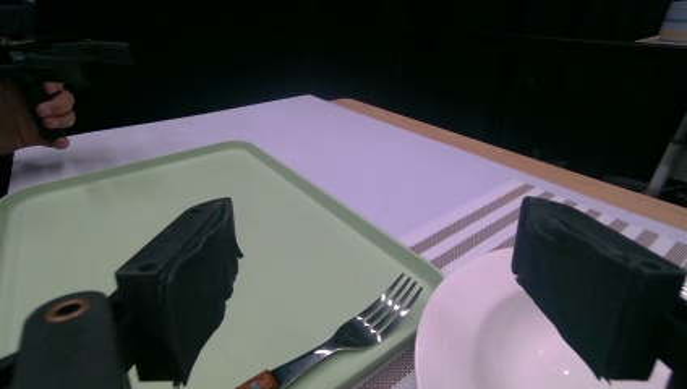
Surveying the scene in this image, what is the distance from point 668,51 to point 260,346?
3.866ft

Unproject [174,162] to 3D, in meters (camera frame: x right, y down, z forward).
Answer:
(-0.216, -0.040, 0.451)

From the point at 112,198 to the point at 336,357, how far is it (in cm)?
30.4

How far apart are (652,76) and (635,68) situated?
6.3 cm

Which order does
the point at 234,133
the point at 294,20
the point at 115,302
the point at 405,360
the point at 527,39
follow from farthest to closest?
the point at 527,39
the point at 294,20
the point at 234,133
the point at 405,360
the point at 115,302

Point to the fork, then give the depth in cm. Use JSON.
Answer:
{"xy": [365, 323], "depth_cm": 22.3}

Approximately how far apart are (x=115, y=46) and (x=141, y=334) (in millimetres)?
479

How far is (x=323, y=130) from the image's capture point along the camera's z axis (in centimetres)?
57.2

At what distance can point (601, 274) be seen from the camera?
6.6 cm

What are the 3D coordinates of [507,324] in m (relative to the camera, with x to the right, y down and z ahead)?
(0.096, 0.076, 0.204)

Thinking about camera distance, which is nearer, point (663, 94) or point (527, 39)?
point (527, 39)

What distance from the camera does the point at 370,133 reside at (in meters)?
0.555

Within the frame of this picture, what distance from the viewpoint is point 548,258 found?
0.079 m

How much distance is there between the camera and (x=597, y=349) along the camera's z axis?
67mm

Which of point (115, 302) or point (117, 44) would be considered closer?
point (115, 302)

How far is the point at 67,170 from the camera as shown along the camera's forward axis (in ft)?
1.445

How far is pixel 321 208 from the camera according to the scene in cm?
35.1

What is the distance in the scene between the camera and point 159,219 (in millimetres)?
335
